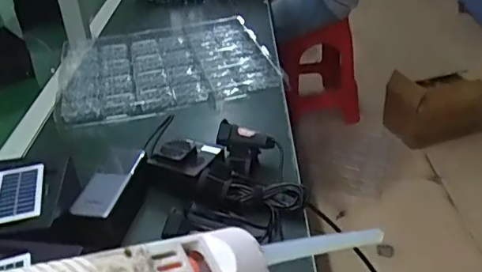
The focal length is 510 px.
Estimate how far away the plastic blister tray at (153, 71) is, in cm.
100.2
